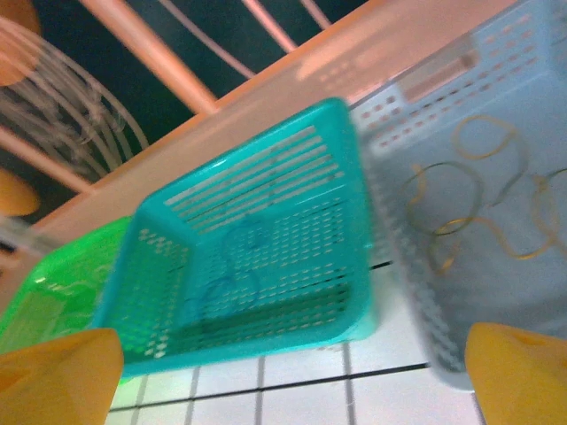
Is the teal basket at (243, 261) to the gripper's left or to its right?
left
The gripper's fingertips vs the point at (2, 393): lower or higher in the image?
higher
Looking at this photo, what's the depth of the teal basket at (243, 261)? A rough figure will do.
48 cm
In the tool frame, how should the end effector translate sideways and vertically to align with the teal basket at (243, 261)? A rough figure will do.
6 cm to the left, 20 cm down
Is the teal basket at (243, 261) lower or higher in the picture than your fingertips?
higher
